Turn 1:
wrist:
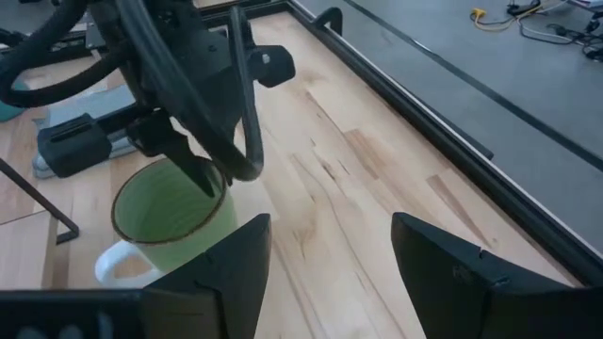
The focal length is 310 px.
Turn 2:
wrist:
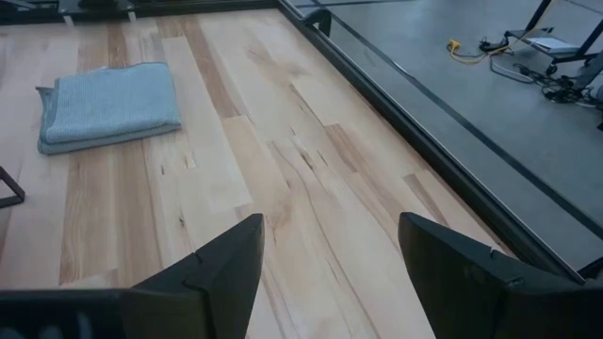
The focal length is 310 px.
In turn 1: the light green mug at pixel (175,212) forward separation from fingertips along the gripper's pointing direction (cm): 14.8
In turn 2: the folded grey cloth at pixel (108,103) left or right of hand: left
